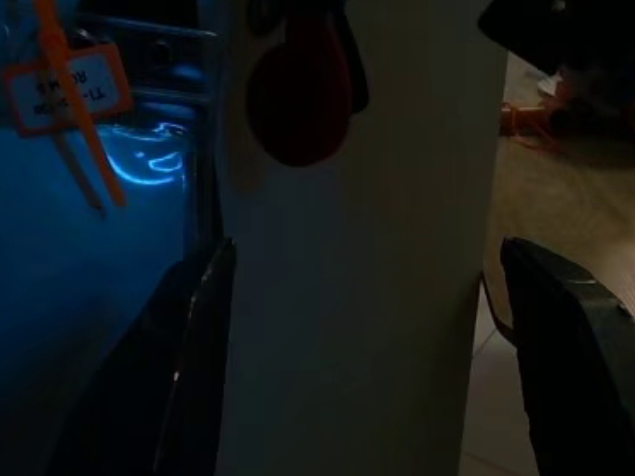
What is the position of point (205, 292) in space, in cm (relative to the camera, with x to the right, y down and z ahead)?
(-1.5, 0.7, 9.3)

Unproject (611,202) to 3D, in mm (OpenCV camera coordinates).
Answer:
(293, -36, 669)

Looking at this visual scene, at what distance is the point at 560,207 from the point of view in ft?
2.108

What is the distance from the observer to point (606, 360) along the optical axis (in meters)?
0.078

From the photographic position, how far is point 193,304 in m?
0.088

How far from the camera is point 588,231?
60.4cm

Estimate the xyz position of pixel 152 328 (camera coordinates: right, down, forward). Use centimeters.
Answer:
(-2.0, 1.1, 8.4)

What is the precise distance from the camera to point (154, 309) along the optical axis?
0.088 m

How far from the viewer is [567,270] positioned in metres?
0.094

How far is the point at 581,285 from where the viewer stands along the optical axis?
91 millimetres

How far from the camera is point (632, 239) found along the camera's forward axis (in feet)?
1.965

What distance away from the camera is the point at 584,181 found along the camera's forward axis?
708mm
